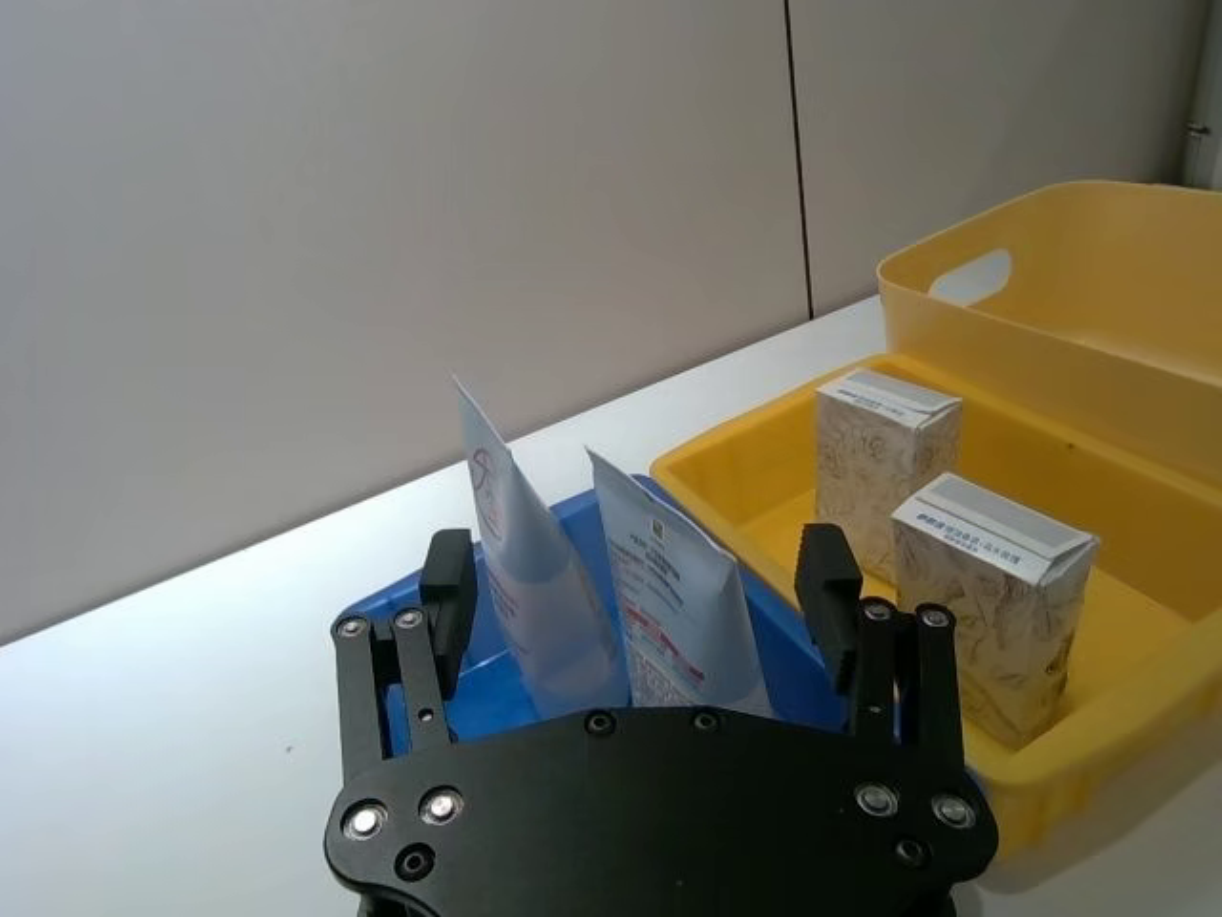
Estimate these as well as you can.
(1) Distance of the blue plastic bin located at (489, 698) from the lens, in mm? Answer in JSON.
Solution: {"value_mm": 386}
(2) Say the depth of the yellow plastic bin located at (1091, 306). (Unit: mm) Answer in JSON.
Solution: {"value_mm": 526}
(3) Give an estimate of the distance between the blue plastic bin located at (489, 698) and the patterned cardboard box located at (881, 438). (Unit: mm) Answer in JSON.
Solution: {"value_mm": 232}
